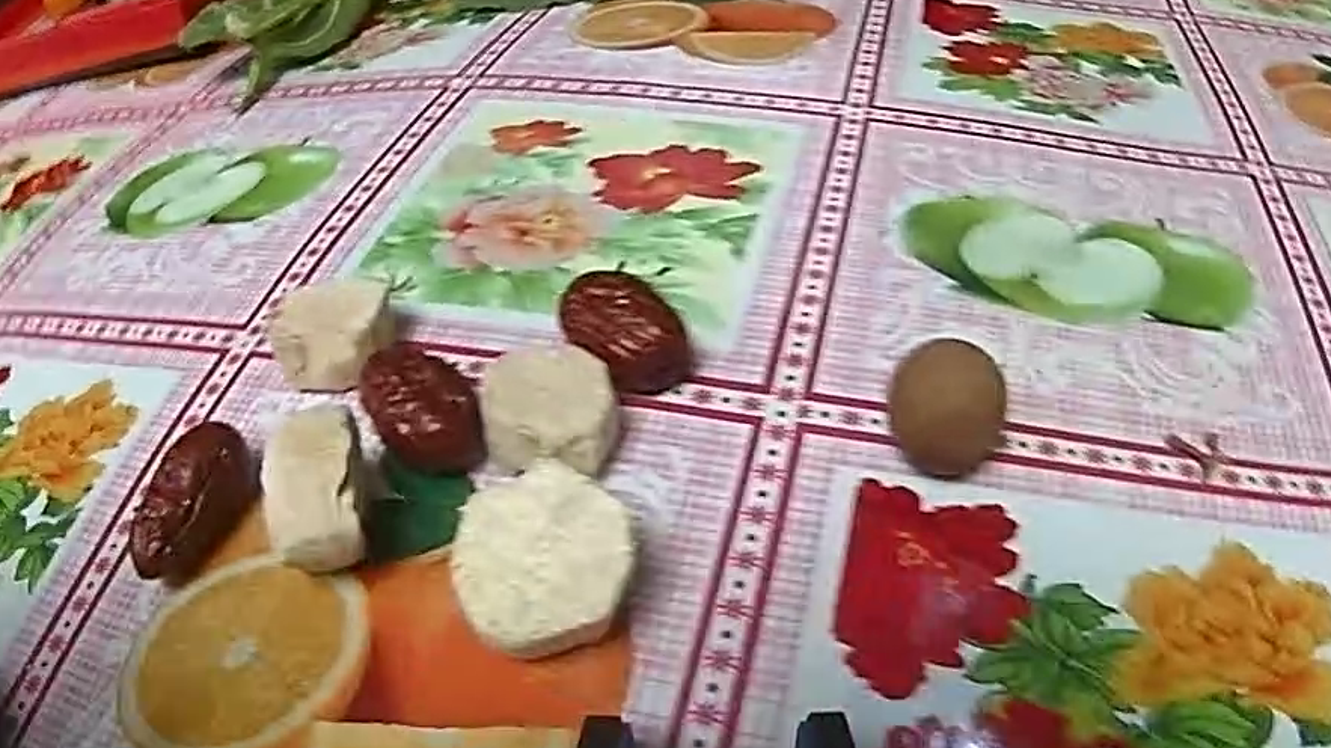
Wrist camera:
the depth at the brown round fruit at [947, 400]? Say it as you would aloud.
Thirteen centimetres
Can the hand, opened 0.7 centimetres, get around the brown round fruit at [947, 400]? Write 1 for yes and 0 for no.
0
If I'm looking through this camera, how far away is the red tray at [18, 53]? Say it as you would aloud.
Twenty-seven centimetres
